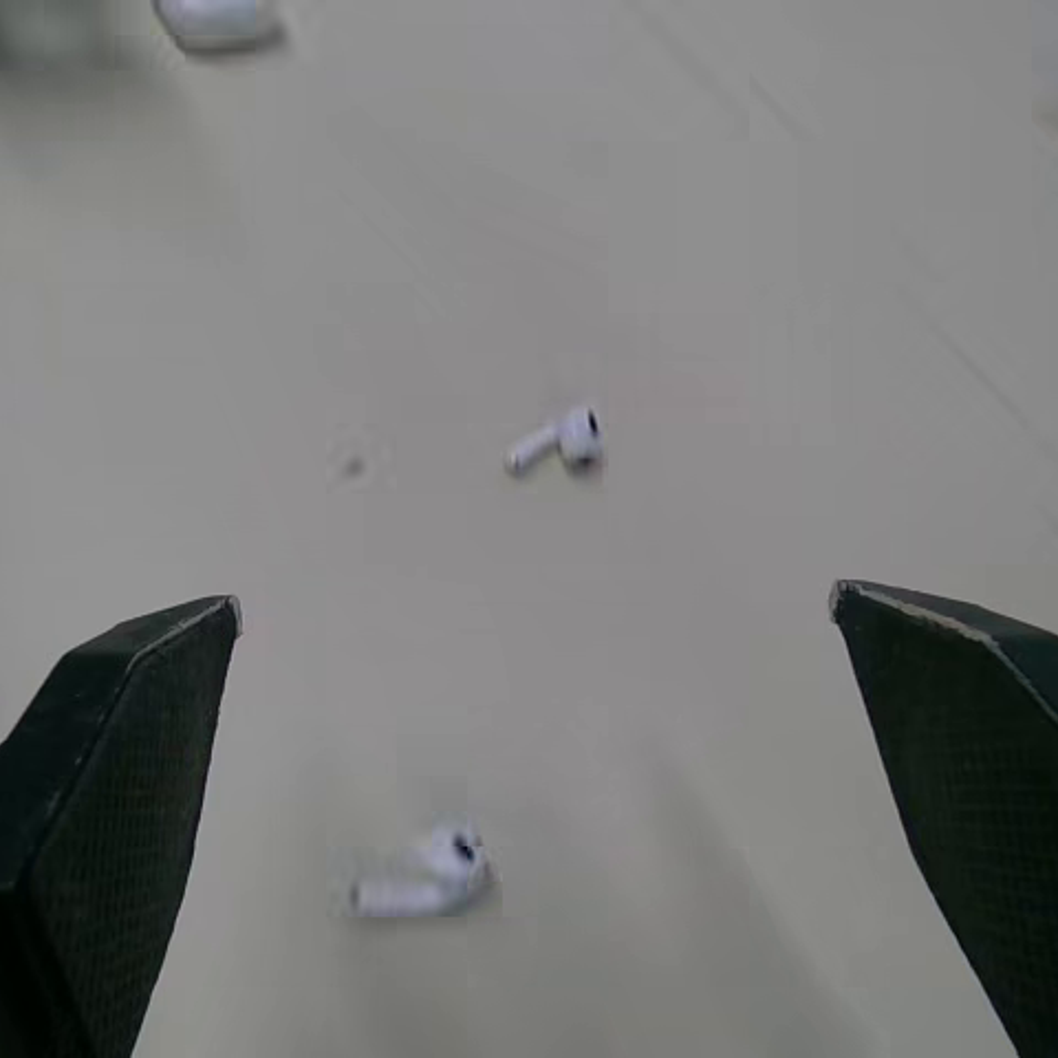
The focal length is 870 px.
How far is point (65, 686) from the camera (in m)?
0.072
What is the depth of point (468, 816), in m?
0.192
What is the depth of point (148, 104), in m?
0.315
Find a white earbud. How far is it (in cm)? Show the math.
Position in the image: (571, 435)
Edge pixels: (517, 443), (600, 437)
Apparent span = √((600 - 517)² + (443 - 437)²) = 83 px
Physical span ≈ 2.5 cm
Distance from the camera = focal length × physical span / apparent span = 870 × 2.5 / 83 = 26.2 cm
